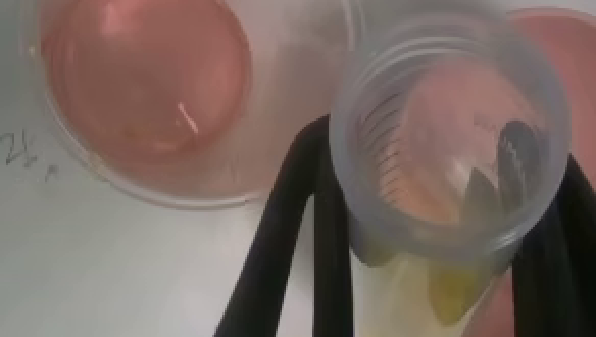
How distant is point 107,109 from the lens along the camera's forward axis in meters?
0.251

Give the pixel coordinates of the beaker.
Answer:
(162, 29)

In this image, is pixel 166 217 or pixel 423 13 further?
pixel 423 13

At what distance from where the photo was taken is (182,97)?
25.9cm

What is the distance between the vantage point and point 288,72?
0.274 m

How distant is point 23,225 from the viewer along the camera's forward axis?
24.6cm

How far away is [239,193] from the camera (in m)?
0.270

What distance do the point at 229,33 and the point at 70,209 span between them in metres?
0.088

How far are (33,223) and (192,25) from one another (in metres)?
0.092

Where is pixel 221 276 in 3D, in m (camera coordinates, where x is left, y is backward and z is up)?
(0.030, -0.270, -0.043)

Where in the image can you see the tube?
(437, 315)

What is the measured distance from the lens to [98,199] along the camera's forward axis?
0.254m

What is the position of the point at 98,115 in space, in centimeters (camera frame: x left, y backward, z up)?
(7.1, -25.0, 1.9)

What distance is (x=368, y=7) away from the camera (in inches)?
11.17

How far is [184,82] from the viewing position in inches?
10.19

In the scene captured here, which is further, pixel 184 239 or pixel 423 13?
pixel 423 13

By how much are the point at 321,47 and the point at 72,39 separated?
0.095 m

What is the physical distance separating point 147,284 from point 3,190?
2.41 inches
